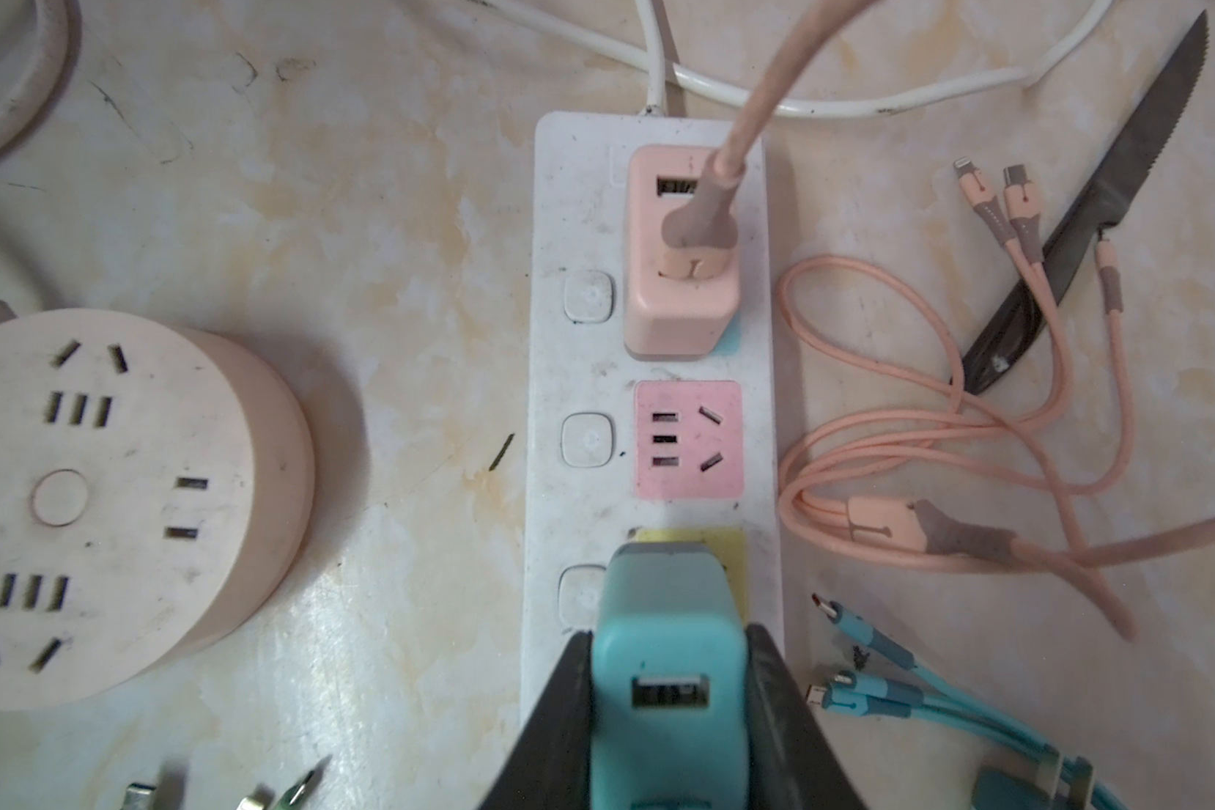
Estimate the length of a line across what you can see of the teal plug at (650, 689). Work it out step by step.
Physical size ≈ 2.5 cm
Endpoints: (593, 689), (744, 689)
Size in pixels = 744 − 593 = 151 px
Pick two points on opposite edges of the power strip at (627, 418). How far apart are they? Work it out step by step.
Physical size ≈ 7.7 cm
Endpoints: (529, 416), (775, 422)
Size in pixels = √((775 − 529)² + (422 − 416)²) = 246 px
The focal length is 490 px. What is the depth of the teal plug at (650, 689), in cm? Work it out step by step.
Depth = focal length × physical size ÷ size in pixels = 490 × 2.5 ÷ 151 = 8.1 cm
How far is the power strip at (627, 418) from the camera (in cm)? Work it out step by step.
Depth = focal length × physical size ÷ size in pixels = 490 × 7.7 ÷ 246 = 15.3 cm
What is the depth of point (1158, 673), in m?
0.190
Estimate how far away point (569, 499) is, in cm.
14.7
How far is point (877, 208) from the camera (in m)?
0.204
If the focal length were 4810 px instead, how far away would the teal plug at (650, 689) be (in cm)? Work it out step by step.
Depth = focal length × physical size ÷ size in pixels = 4810 × 2.5 ÷ 151 = 79.6 cm
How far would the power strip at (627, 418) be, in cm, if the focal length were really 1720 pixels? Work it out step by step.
Depth = focal length × physical size ÷ size in pixels = 1720 × 7.7 ÷ 246 = 53.8 cm
